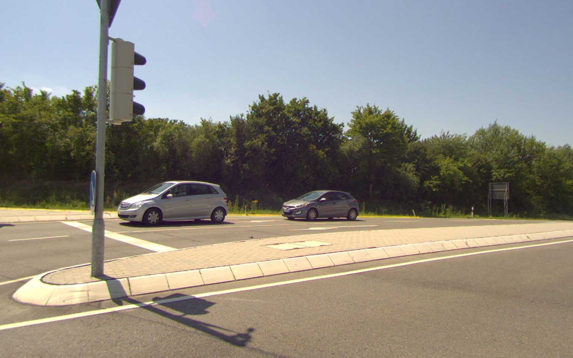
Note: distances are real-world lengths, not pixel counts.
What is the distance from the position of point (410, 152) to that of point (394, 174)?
452 centimetres

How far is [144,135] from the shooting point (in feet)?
104

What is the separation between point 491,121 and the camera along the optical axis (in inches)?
2130

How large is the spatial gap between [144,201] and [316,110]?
92.0ft

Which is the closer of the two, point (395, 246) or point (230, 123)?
point (395, 246)

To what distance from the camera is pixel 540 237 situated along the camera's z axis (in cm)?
1192

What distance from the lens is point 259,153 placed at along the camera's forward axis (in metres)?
33.6

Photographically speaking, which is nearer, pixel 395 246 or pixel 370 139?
pixel 395 246

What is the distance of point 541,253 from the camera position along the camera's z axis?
8459 millimetres

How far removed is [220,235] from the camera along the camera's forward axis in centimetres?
1032

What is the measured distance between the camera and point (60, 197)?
27361 millimetres

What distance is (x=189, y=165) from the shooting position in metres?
31.7

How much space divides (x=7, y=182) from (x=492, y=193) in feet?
163

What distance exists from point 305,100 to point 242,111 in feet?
27.1

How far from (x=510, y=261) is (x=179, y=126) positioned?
107ft

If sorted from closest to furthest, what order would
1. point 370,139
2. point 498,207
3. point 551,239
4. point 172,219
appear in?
point 551,239 → point 172,219 → point 370,139 → point 498,207

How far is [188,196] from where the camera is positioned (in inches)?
537

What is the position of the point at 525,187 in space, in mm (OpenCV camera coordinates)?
(34671, 1156, 55911)

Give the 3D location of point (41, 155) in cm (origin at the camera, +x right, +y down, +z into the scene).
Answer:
(-2127, -197, 3070)

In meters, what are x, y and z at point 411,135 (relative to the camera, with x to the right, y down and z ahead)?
(15.39, -5.23, 46.65)

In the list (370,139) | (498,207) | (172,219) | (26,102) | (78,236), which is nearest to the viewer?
(78,236)

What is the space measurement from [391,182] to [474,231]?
3079 cm

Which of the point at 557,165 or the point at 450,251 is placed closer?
the point at 450,251
